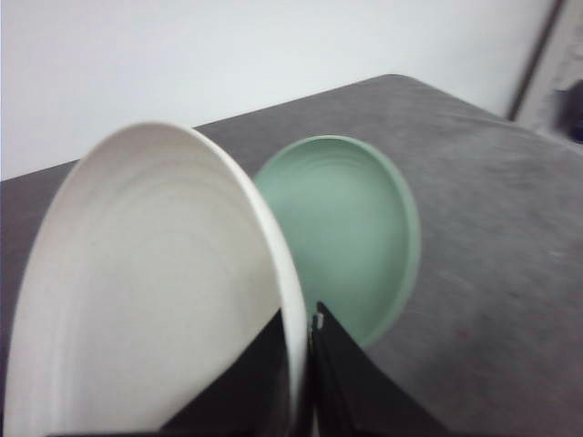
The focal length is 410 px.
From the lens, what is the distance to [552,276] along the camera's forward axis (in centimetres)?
50.0

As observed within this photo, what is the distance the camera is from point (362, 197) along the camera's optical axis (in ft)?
1.245

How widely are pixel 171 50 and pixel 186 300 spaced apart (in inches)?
21.83

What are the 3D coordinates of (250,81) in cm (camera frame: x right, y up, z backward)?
(-9.4, 24.5, -74.5)

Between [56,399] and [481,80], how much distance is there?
119.4 centimetres

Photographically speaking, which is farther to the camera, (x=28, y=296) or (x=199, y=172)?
(x=28, y=296)

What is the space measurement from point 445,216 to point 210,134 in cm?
41.0

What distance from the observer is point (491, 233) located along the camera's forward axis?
1.817 ft

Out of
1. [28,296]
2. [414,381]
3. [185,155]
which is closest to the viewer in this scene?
[185,155]

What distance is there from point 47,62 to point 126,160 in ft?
1.497

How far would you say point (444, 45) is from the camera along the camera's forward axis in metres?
0.976

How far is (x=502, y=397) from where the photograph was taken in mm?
379

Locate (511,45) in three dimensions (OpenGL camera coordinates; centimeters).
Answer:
(55.9, 46.2, -111.7)

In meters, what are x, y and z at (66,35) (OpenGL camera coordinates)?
(-0.305, 0.234, -0.533)

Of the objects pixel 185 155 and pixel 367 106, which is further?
pixel 367 106

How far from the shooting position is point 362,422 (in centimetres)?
7.0

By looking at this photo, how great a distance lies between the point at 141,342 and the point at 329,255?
232mm

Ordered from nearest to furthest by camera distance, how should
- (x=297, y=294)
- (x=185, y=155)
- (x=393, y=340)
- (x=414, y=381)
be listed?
(x=297, y=294) → (x=185, y=155) → (x=414, y=381) → (x=393, y=340)

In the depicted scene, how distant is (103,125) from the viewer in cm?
62.8

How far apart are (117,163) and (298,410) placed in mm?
151

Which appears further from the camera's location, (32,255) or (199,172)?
(32,255)

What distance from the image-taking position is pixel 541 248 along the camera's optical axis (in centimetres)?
53.7

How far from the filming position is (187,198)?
7.16 inches
